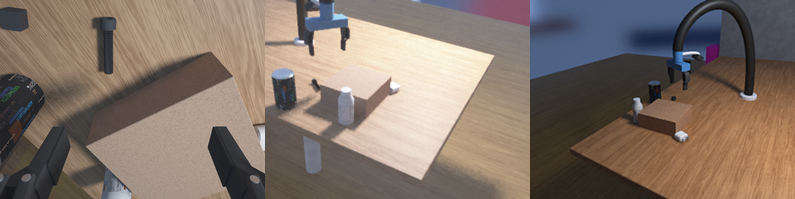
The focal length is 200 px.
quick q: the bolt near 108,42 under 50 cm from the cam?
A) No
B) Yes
B

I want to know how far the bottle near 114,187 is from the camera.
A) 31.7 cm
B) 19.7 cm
A

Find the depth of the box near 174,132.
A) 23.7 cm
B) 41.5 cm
A

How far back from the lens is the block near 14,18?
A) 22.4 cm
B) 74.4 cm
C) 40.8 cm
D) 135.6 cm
A

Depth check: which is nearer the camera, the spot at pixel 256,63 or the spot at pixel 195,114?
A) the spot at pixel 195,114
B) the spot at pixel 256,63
A

